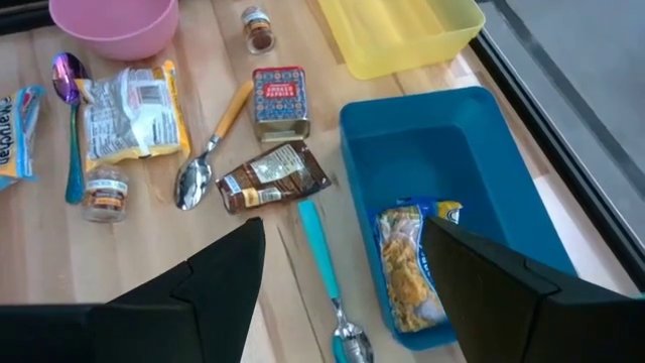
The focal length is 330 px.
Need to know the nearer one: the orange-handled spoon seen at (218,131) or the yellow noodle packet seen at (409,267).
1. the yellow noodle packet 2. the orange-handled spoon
1.

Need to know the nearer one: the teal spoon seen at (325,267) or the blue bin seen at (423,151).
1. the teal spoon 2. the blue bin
1.

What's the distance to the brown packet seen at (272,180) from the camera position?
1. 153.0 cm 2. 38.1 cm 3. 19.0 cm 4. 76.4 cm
2.

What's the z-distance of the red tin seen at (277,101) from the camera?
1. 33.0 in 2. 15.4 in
2.

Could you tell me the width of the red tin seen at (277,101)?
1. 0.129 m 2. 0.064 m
2.

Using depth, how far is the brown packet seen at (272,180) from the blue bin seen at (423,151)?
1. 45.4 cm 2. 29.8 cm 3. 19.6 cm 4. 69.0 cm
3.

